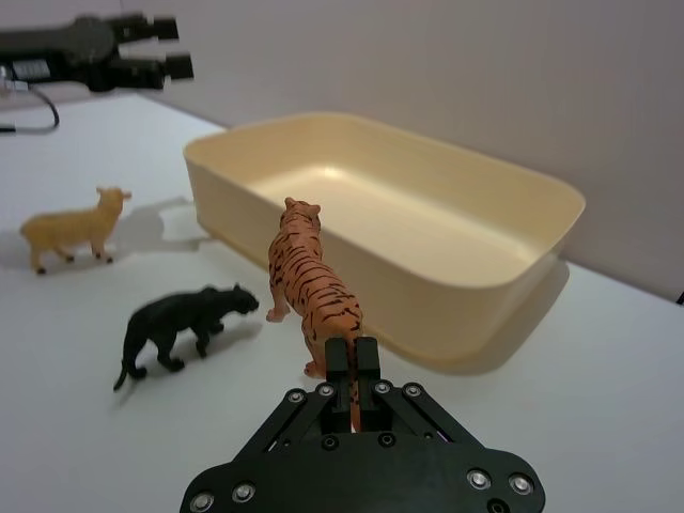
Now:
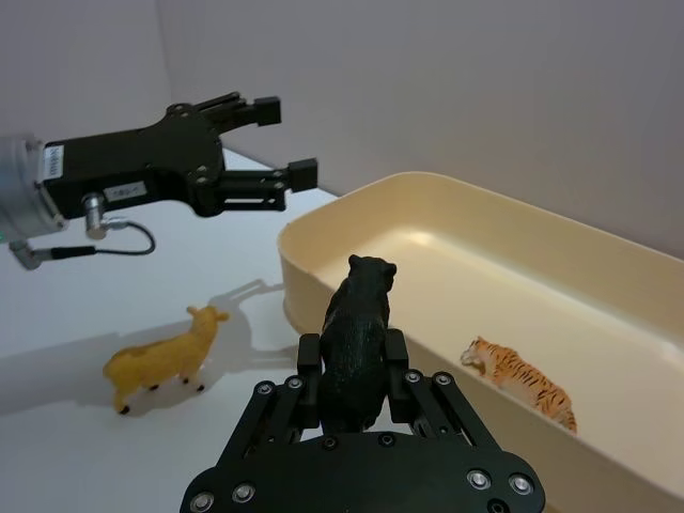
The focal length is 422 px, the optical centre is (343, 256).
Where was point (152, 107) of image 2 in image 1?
hidden
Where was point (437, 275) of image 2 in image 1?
[340, 198]
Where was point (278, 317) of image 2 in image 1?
[190, 221]
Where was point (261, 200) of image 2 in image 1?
[142, 81]
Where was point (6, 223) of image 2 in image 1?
out of view
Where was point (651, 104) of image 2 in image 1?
[495, 36]
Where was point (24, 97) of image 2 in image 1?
out of view
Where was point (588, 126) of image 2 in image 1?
[453, 60]
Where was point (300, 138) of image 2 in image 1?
[238, 93]
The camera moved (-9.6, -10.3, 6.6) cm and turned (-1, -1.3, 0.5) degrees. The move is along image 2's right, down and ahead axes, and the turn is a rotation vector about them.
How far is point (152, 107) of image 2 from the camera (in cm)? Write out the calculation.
Same point in image 1: hidden, so can't triangulate
Estimated depth ~ 75.8 cm
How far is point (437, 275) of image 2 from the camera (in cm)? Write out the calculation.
Same point in image 1: (340, 198)
Lens distortion: small
With the camera's turn undone = (340, 198) rotated by (1, 1.3, -0.5) degrees = (349, 190)
Shift in x = 349 - 437 = -88 px
Pixels from centre = 349 - 343 = 6 px
Depth = (focal length * move right - pixels from centre * move ahead) / shift = (422 * (-9.6) - 6 * 6.6) / (-88) = (-4051.2 - 39.6) / (-88) = -4090.8 / (-88) = 46.5 cm
